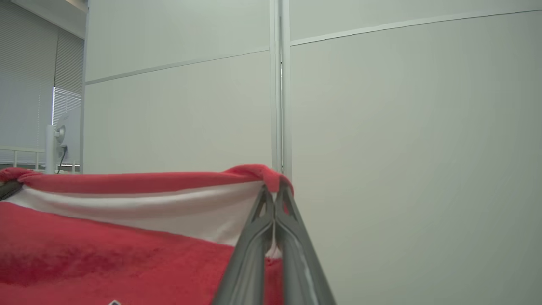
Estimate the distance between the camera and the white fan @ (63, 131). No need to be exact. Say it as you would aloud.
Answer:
one hundred twenty-one centimetres
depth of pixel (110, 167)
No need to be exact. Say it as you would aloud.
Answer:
ninety-four centimetres
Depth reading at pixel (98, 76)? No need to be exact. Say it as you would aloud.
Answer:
ninety-seven centimetres
